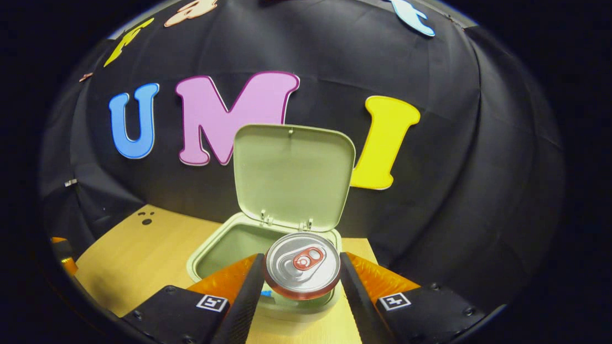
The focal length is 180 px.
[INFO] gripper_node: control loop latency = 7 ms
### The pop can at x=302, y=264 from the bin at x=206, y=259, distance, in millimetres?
185 mm

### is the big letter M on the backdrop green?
No, it's pinkish purple.

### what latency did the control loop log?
The logged control loop latency is 7 ms.

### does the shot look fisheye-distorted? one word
Yes

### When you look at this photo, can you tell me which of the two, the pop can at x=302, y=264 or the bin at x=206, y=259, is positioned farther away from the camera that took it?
the bin

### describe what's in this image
A gripper holds a drink can in front of an open pale green flip-lid container on a wooden table, with colorful letters on a black cloth backdrop.

